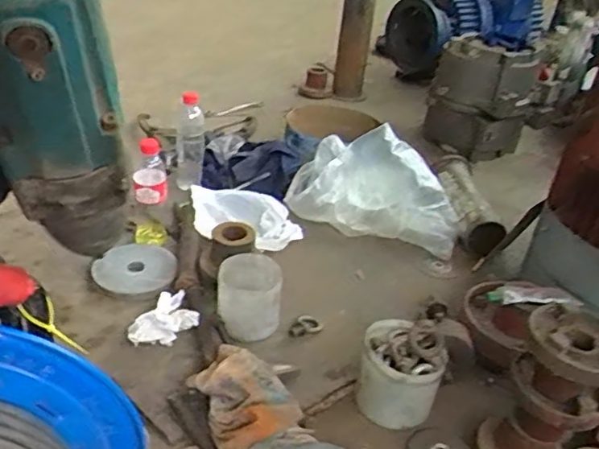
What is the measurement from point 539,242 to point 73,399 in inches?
33.88

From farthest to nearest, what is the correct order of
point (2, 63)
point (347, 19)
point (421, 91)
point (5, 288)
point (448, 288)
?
point (421, 91), point (347, 19), point (448, 288), point (5, 288), point (2, 63)

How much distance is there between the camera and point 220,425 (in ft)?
2.500

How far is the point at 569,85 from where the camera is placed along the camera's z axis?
6.294ft

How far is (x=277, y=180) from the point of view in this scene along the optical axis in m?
1.220

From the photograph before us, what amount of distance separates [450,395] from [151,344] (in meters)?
0.453

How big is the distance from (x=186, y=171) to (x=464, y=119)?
823 millimetres

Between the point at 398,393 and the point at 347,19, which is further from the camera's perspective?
the point at 347,19

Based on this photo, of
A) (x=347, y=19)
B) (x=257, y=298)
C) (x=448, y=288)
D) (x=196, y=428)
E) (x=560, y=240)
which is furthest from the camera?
(x=347, y=19)

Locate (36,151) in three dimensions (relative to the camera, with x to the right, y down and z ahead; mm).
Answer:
(-130, -36, 299)

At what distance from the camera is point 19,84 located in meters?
0.264

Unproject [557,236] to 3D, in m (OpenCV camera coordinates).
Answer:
(0.440, 0.020, 1.030)

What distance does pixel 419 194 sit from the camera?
1270 millimetres

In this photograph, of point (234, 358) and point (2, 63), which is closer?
point (2, 63)

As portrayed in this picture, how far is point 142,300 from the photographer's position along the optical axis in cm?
96.7

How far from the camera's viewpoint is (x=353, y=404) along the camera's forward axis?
82.6 centimetres

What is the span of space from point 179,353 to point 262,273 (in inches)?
6.90

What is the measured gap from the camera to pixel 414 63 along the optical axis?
219.7 cm

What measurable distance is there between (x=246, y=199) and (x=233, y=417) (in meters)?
0.543

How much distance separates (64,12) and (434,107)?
5.374ft

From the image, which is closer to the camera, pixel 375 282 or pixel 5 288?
pixel 5 288

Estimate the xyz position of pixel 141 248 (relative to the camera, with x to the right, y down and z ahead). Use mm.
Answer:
(-284, 43, 1084)

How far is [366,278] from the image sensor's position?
112.2 centimetres
